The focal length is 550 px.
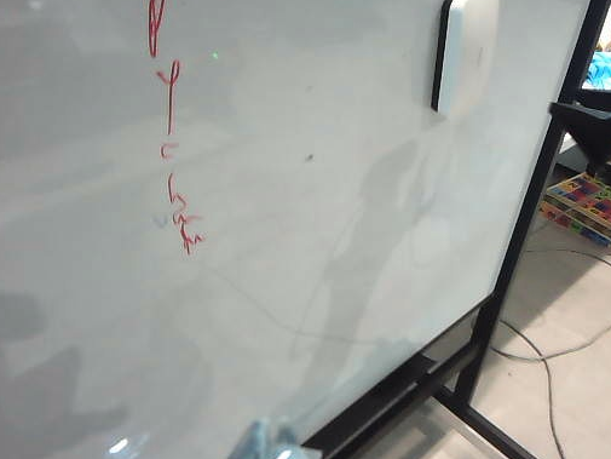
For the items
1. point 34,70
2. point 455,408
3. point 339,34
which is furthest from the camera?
point 455,408

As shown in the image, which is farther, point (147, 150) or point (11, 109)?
point (147, 150)

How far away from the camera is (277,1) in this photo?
39.9 cm

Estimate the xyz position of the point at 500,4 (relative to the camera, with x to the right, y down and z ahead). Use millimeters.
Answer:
(218, -252, 607)

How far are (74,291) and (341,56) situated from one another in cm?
28.4

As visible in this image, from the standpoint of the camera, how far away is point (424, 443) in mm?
1331

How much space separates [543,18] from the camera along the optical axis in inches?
27.39

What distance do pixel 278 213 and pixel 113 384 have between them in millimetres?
203

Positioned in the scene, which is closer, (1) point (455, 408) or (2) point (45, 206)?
(2) point (45, 206)

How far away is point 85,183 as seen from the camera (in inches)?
14.44

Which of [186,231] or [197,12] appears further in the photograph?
[186,231]

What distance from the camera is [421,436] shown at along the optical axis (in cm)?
134.7

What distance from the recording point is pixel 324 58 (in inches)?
18.03

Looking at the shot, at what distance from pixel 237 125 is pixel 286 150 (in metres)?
0.06

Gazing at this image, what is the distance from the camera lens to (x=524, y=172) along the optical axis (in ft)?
2.97

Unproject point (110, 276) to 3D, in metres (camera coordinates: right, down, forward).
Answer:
(-0.144, 0.035, 0.415)

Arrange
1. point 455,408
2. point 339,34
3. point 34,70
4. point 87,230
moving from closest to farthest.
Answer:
point 34,70 → point 87,230 → point 339,34 → point 455,408

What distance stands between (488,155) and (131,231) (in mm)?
544

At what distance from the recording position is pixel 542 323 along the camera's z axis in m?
1.71

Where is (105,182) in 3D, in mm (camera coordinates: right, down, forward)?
(-134, -32, 376)

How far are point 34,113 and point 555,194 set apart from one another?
7.124 feet

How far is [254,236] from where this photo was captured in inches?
19.91

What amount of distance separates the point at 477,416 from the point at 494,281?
0.40 m
